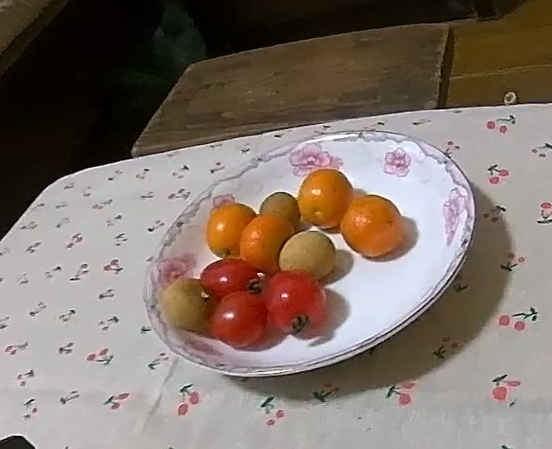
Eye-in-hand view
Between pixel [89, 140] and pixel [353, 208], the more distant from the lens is pixel [89, 140].
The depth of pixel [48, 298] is 432 millimeters.
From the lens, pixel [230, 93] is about 569 millimeters away.
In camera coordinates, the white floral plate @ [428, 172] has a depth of 345 millimeters.
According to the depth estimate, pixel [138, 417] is 315 millimeters from the camera.
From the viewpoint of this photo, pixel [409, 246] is 332 millimeters away.
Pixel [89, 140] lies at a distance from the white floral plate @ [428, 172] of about 579 millimeters.
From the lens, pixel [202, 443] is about 289 millimeters away.
